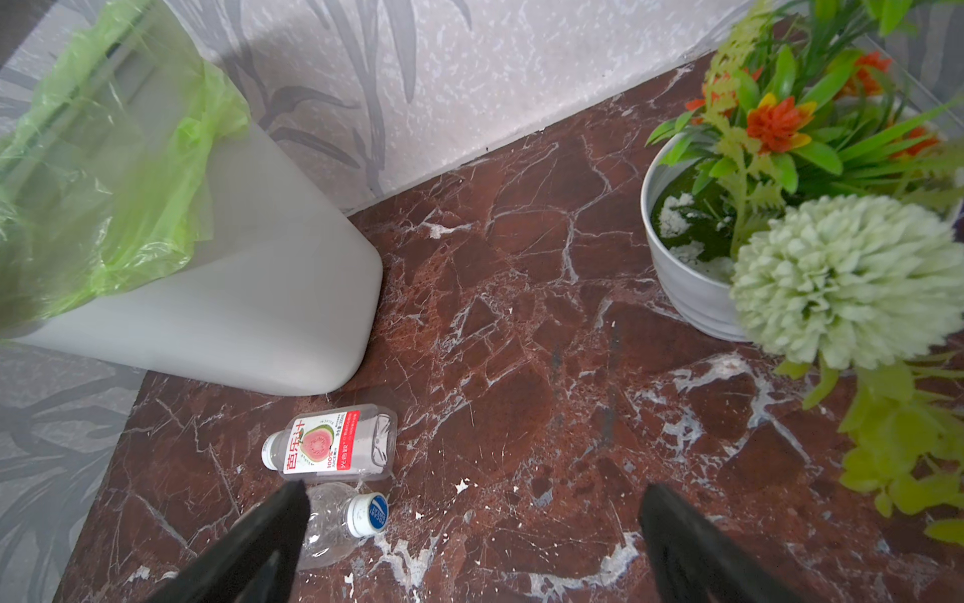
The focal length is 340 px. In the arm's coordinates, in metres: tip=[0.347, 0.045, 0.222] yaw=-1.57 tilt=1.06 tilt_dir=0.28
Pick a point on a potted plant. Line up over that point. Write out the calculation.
Potted plant: at (798, 111)
Spot straight below the gripper: (590, 508)
Gap right in the image ≈ 0.141 m
Gap up in the image ≈ 0.139 m
Image right, in the arm's axes = (cos(yaw), sin(yaw)) = (cos(-1.57), sin(-1.57)) = (0.001, -1.000)
Image up, in the arm's axes = (-sin(yaw), cos(yaw)) = (1.000, 0.001)
Move = gap right * image right + gap up * image up = 0.141 * (0.001, -1.000) + 0.139 * (1.000, 0.001) = (0.139, -0.141) m
New position = tip + move = (0.347, 0.045) + (0.139, -0.141) = (0.486, -0.096) m
Distance to move = sqrt(0.139^2 + (-0.141)^2) = 0.198 m
Lined up before moving (within 0.02 m)? 0.198 >= 0.02, so no
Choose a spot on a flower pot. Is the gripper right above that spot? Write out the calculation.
Flower pot: at (701, 300)
Spot straight below the gripper: (590, 508)
Gap right in the image ≈ 0.097 m
Gap up in the image ≈ 0.099 m
Image right, in the arm's axes = (cos(yaw), sin(yaw)) = (cos(-1.57), sin(-1.57)) = (0.001, -1.000)
Image up, in the arm's axes = (-sin(yaw), cos(yaw)) = (1.000, 0.001)
Move = gap right * image right + gap up * image up = 0.097 * (0.001, -1.000) + 0.099 * (1.000, 0.001) = (0.099, -0.097) m
New position = tip + move = (0.347, 0.045) + (0.099, -0.097) = (0.446, -0.052) m
Distance to move = sqrt(0.099^2 + (-0.097)^2) = 0.139 m
Lined up (within 0.02 m)? 0.139 >= 0.02, so no
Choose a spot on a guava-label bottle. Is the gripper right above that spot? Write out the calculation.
Guava-label bottle: at (336, 444)
Spot straight below the gripper: (590, 508)
Gap right in the image ≈ -0.221 m
Gap up in the image ≈ 0.054 m
Image right, in the arm's axes = (cos(yaw), sin(yaw)) = (cos(-1.57), sin(-1.57)) = (0.001, -1.000)
Image up, in the arm's axes = (-sin(yaw), cos(yaw)) = (1.000, 0.001)
Move = gap right * image right + gap up * image up = -0.221 * (0.001, -1.000) + 0.054 * (1.000, 0.001) = (0.054, 0.221) m
New position = tip + move = (0.347, 0.045) + (0.054, 0.221) = (0.401, 0.266) m
Distance to move = sqrt(0.054^2 + 0.221^2) = 0.228 m
Lined up (within 0.02 m)? 0.228 >= 0.02, so no
